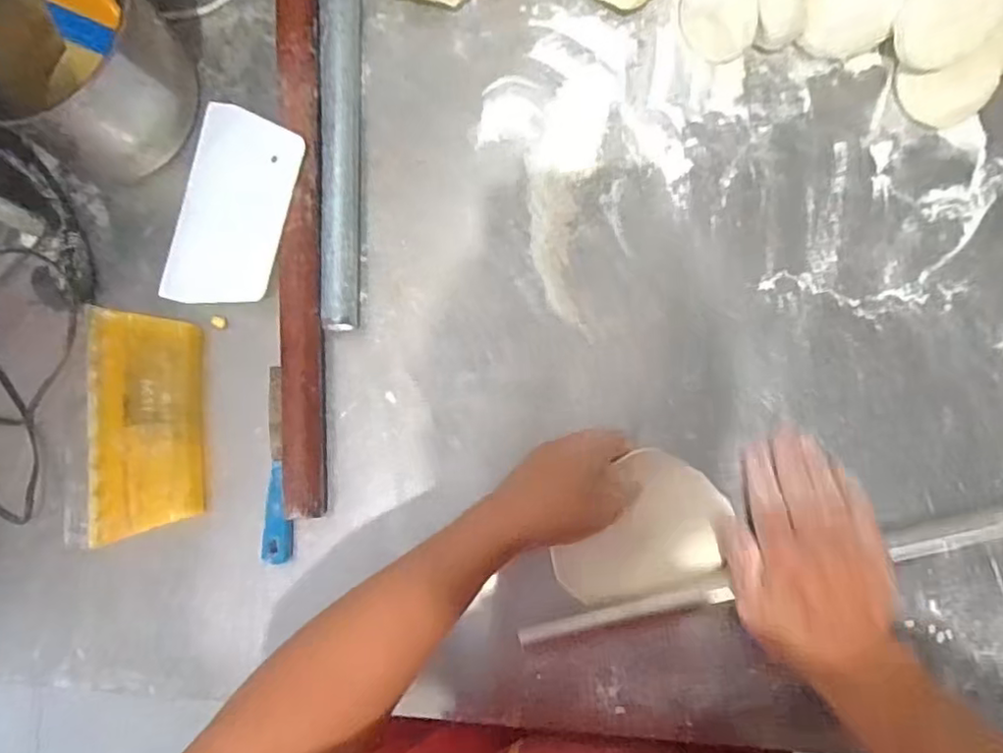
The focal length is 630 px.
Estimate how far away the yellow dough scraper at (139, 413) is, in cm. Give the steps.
Opposite edges: (137, 312), (116, 544)
True span: about 18.0 cm
Span in the image = sqrt((137 - 116)^2 + (544 - 312)^2) = 233 px
Distance from the camera = focal length * true span / span in the image = 630 * 18.0 / 233 = 48.7 cm
